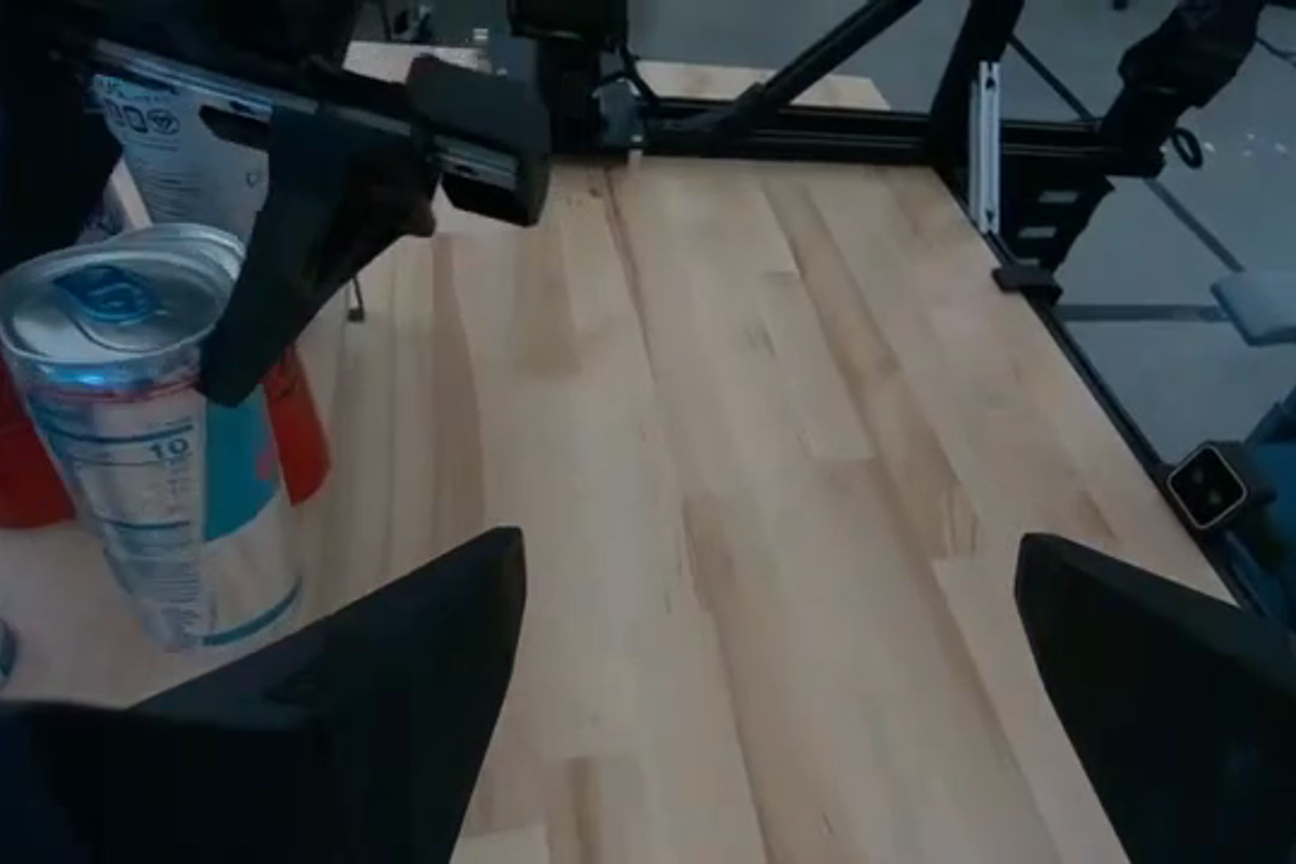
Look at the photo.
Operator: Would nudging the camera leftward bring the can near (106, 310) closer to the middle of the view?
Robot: Yes.
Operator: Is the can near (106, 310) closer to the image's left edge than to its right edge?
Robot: Yes.
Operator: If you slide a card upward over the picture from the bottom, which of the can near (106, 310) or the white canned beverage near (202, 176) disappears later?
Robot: The white canned beverage.
